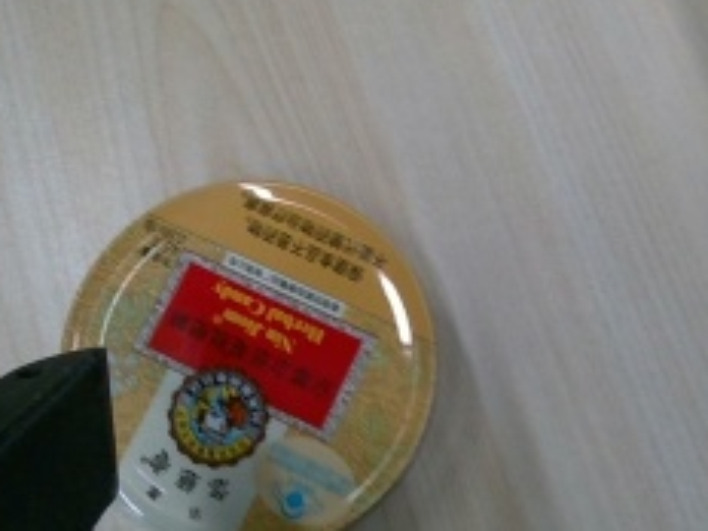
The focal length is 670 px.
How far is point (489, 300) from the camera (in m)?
0.147
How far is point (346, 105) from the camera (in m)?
0.155
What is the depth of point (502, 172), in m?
0.152
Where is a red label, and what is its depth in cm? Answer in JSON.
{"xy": [224, 331], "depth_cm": 12.2}
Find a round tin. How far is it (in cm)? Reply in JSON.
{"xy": [251, 303], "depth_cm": 12.3}
